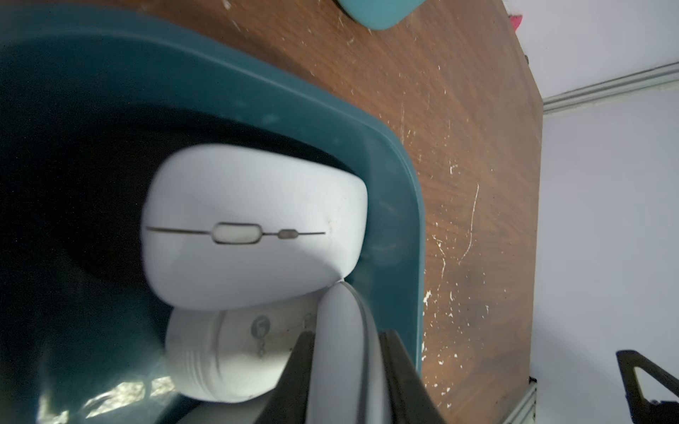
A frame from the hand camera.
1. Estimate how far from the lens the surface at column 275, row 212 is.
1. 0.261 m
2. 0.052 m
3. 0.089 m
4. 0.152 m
3. 0.089 m
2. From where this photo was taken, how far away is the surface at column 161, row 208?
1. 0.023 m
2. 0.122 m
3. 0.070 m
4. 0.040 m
3. 0.070 m
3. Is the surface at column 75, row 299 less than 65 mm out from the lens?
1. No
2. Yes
1. No
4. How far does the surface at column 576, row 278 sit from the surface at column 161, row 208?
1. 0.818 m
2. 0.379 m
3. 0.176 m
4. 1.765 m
1. 0.818 m
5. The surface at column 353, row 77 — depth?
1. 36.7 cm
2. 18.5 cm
2. 18.5 cm
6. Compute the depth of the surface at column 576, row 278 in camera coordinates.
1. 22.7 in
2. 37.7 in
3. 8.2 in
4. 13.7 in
1. 22.7 in
